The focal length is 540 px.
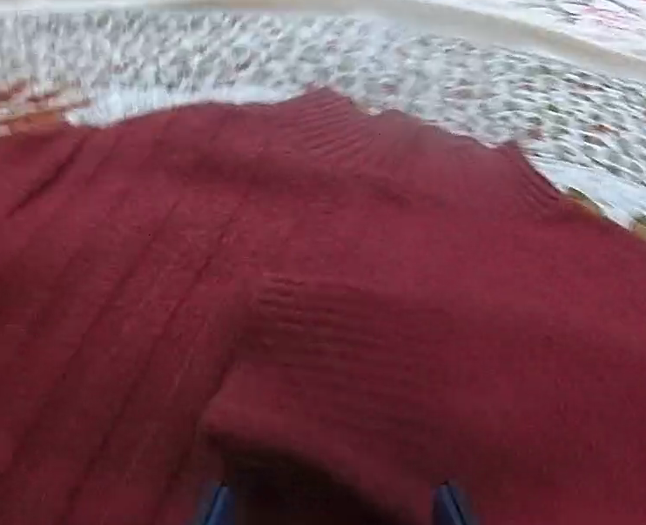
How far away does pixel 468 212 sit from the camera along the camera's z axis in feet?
0.77

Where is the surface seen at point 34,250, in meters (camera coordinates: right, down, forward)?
(-0.119, -0.009, 0.200)

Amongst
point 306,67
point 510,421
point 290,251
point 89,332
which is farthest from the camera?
point 306,67

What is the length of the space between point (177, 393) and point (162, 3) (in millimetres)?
457

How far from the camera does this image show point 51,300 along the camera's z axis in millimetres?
181

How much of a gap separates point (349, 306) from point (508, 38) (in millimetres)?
372

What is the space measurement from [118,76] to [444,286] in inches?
11.58

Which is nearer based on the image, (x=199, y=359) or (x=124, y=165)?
(x=199, y=359)

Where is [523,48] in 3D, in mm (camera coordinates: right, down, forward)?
(172, -195, 423)

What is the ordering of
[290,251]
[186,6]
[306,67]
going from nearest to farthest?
[290,251]
[306,67]
[186,6]

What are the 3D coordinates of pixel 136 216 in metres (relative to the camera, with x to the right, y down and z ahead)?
(-0.078, -0.021, 0.216)

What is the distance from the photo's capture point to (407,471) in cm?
13.5

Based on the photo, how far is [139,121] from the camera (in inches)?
11.13

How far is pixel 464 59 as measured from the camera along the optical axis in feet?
1.28

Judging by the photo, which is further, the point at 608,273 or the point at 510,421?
the point at 608,273

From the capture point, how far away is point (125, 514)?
0.13m

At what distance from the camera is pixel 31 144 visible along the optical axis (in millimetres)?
272

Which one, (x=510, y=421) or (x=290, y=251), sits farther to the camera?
(x=290, y=251)

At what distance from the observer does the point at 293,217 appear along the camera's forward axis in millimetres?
218

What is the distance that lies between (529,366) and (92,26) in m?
0.48

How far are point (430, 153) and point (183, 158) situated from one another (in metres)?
0.12

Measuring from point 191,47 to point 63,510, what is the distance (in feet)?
1.17

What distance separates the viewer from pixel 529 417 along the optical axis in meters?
0.15
